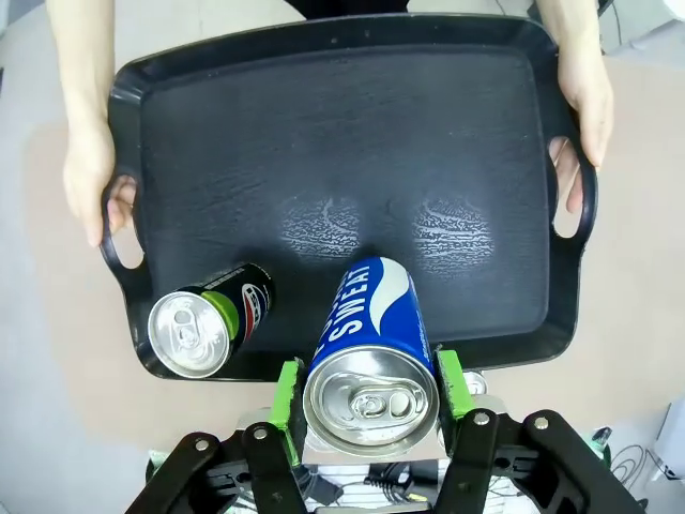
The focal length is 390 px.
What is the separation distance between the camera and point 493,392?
51.5 cm

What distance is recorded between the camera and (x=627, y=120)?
1.398 ft

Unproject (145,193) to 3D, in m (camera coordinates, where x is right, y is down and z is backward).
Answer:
(-0.176, -0.061, -0.314)

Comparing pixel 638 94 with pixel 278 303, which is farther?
pixel 638 94

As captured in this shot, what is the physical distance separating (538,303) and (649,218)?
340 millimetres

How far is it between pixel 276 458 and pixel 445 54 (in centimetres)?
30.6

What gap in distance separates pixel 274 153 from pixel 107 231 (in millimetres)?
154

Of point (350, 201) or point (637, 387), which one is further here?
point (637, 387)

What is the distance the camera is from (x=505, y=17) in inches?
9.51

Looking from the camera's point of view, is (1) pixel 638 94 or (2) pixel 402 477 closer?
(1) pixel 638 94

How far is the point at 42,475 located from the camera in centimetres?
143.9

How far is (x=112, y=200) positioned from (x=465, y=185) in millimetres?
291

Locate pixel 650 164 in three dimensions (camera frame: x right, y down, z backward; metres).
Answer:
(0.460, -0.145, -0.434)

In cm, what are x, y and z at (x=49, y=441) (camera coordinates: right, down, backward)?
(-141.9, 87.5, -135.2)

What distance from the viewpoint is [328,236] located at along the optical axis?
306mm

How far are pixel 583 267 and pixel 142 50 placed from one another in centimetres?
165.1

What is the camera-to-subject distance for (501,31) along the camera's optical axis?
25.5 cm

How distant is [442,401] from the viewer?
12.2cm

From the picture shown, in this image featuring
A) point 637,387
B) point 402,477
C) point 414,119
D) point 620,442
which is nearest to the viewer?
point 414,119

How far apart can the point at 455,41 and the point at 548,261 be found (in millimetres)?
199

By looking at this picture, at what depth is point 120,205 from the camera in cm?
29.4

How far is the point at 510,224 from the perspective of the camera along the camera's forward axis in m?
0.29

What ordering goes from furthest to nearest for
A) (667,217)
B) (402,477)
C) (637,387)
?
(402,477) → (637,387) → (667,217)
